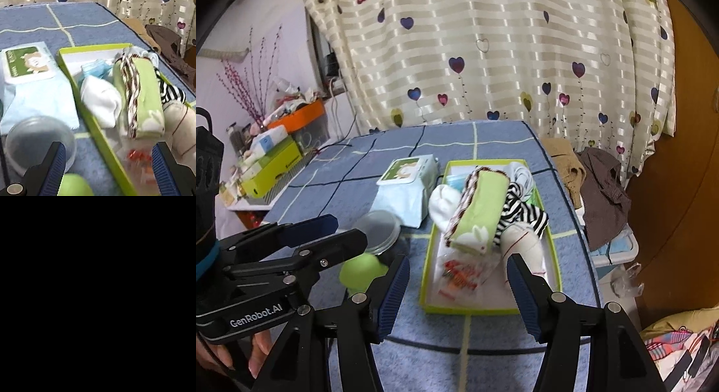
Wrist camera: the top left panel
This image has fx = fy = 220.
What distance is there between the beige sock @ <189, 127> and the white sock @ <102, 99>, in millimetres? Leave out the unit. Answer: 118
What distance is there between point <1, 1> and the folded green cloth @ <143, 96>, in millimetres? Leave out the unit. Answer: 552
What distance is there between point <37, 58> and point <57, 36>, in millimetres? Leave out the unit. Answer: 207
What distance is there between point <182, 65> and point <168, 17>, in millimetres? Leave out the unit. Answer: 283
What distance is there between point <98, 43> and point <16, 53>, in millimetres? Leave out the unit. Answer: 226
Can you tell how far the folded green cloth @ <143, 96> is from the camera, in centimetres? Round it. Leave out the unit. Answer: 26
